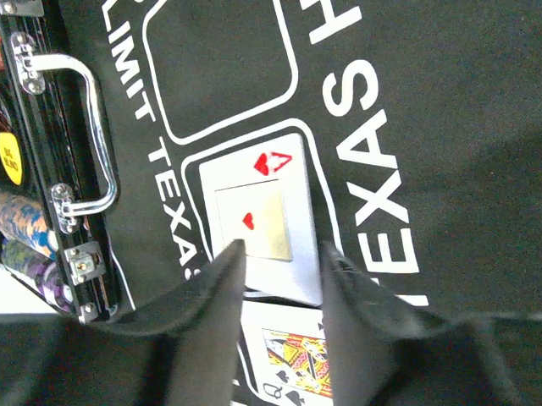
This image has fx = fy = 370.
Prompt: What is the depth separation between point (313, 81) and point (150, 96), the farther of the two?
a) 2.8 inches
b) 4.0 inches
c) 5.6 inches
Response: a

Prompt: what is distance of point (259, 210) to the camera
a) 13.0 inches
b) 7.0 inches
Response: b

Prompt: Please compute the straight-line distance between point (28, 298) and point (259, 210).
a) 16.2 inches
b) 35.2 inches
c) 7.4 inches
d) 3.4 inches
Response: a

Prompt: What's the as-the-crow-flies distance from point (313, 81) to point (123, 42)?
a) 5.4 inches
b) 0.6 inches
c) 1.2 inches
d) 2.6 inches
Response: a

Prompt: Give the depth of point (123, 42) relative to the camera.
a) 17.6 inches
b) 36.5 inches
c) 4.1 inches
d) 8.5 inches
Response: d

